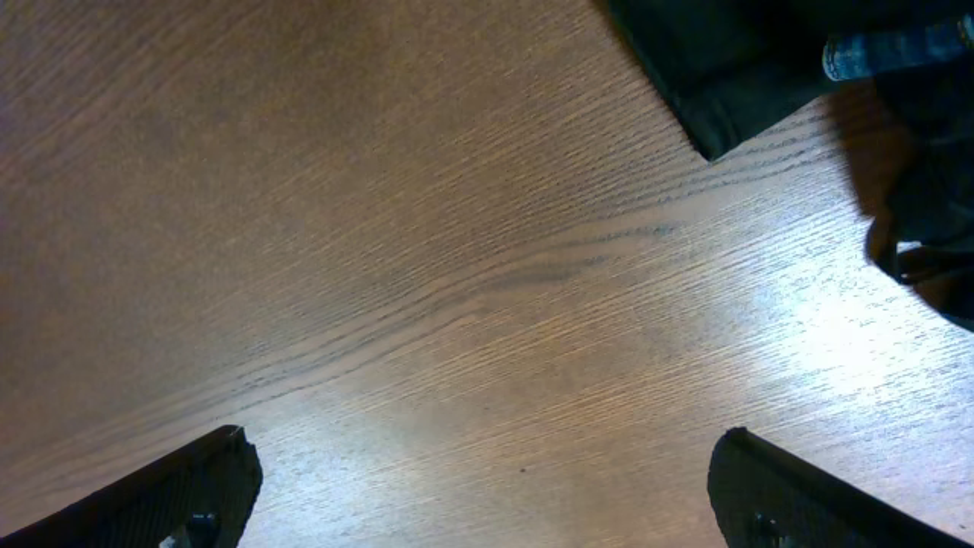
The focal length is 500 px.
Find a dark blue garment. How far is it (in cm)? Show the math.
Pixel: (860, 55)
Edges: (896, 31), (903, 68)
Size in the image = √((903 - 896)² + (68 - 31)²) = 38 px
Physical size ≈ 1.1 cm
Distance = focal length × physical size / size in the image = 500 × 1.1 / 38 = 14.5 cm
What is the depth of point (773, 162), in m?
0.208
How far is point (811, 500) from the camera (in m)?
0.068
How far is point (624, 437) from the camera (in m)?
0.275
